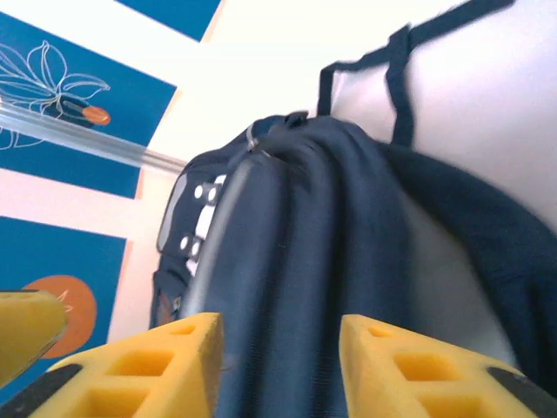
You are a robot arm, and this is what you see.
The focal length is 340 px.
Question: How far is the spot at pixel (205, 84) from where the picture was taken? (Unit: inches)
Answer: 28.2 inches

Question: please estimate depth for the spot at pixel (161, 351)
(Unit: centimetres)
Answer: 7.1 centimetres

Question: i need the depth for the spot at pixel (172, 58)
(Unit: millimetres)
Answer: 659 millimetres

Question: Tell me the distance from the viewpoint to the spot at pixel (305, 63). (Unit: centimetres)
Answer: 52.7 centimetres

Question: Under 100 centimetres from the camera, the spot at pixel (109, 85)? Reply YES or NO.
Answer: YES

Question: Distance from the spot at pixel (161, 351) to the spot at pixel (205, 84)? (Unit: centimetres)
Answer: 71.8 centimetres

